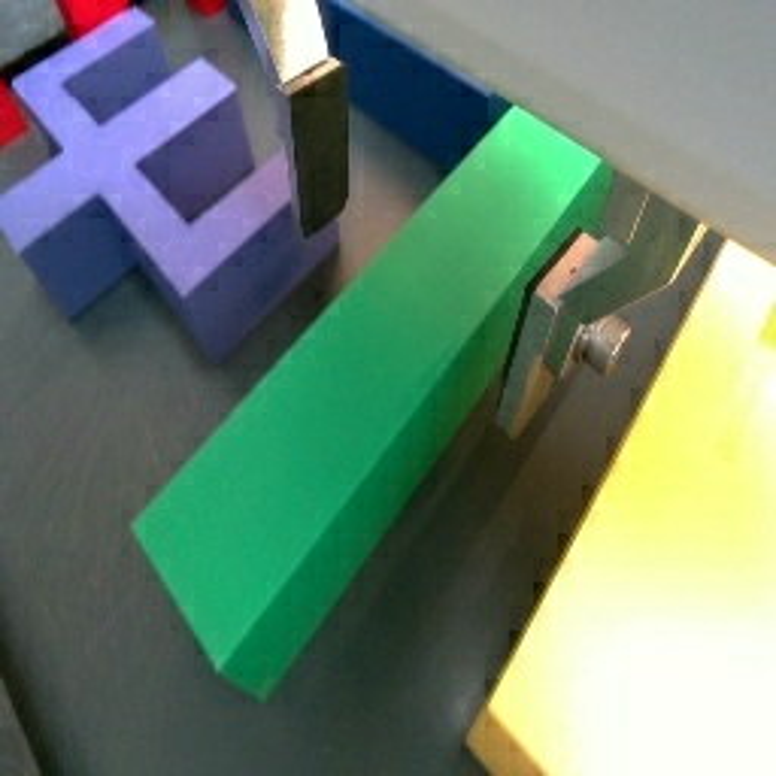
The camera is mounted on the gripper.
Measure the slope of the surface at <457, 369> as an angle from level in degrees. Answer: 88 deg
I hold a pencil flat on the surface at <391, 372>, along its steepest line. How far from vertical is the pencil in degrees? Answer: 89 deg
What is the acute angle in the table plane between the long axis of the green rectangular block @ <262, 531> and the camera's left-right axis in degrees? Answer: 48 deg
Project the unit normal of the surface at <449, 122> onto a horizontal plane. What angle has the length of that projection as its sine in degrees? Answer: 90 deg
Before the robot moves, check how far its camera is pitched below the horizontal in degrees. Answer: 56 deg
